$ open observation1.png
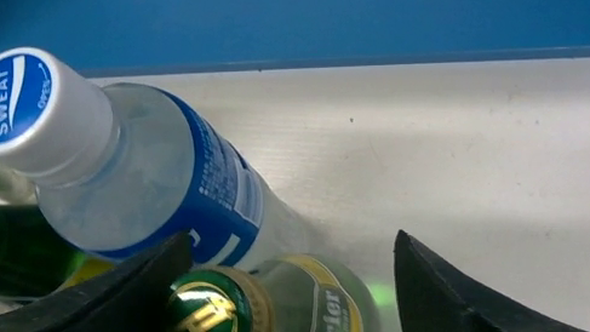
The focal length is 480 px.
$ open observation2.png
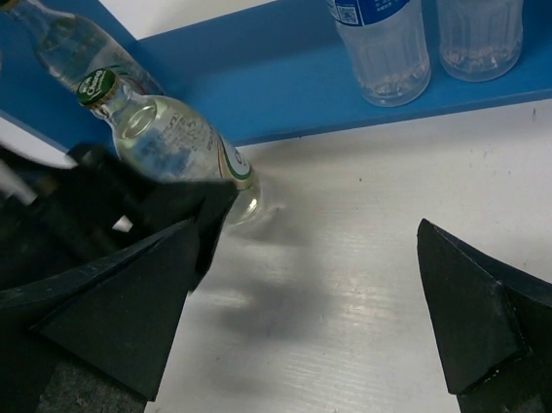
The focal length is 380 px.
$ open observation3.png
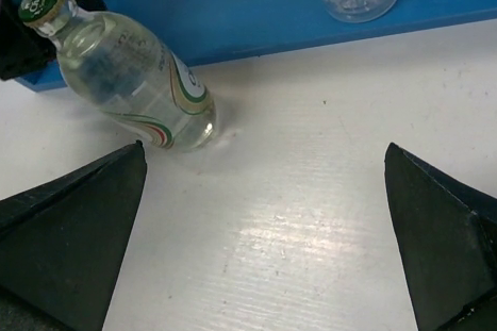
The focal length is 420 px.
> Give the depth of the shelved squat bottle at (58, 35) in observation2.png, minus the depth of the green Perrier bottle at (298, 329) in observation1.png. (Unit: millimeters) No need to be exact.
189 mm
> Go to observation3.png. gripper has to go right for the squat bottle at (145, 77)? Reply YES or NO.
NO
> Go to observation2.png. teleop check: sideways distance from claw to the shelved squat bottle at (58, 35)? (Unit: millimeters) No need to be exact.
Left 228 mm
